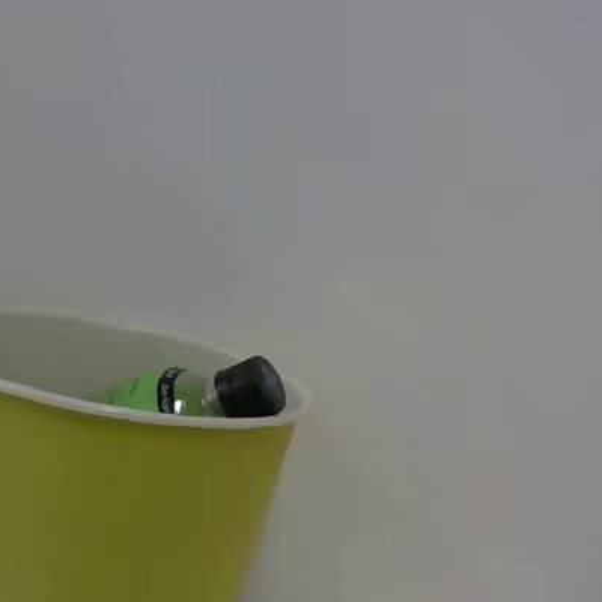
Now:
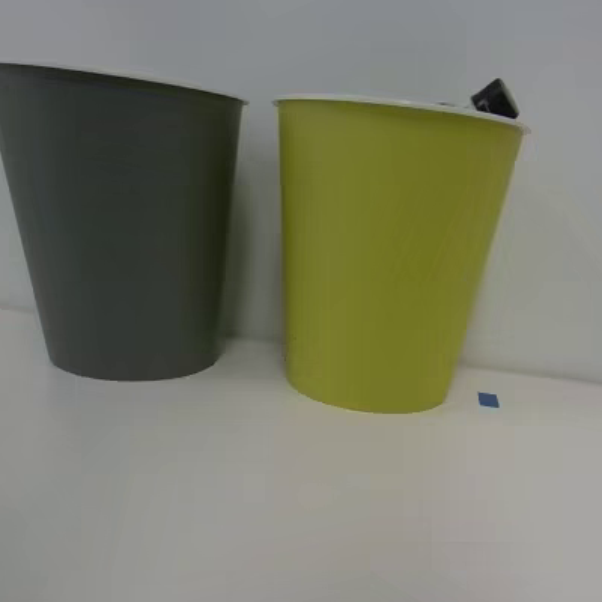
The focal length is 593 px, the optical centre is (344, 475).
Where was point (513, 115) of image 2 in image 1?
[277, 407]
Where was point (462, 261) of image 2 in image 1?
[202, 587]
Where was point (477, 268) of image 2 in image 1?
[231, 579]
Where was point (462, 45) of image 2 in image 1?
[241, 255]
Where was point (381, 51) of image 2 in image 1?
[130, 243]
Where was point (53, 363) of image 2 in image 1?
out of view
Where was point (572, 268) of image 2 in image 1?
[377, 519]
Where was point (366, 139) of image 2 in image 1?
[23, 442]
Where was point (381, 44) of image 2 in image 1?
[130, 234]
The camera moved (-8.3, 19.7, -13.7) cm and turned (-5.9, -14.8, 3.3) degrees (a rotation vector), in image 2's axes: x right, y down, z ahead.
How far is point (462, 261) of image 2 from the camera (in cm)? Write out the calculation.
In image 1: (202, 587)
Lens distortion: small
Without the rotation = (202, 587) rotated by (5.9, 14.8, -3.3) degrees = (363, 526)
Parallax in y = 526 - 261 = 265 px
Pixels from centre = 526 - 475 = 51 px
Depth = (focal length × move down - pixels from centre × move ahead) / parallax = (593 × 19.7 - 51 × (-13.7)) / 265 = (11682.1 - (-698.7)) / 265 = 12380.8 / 265 = 46.7 cm
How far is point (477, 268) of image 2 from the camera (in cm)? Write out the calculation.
In image 1: (231, 579)
Lens distortion: small
Without the rotation = (231, 579) rotated by (5.9, 14.8, -3.3) degrees = (390, 517)
Parallax in y = 517 - 268 = 249 px
Pixels from centre = 517 - 475 = 42 px
Depth = (focal length × move down - pixels from centre × move ahead) / parallax = (593 × 19.7 - 42 × (-13.7)) / 249 = (11682.1 - (-575.4)) / 249 = 12257.5 / 249 = 49.2 cm
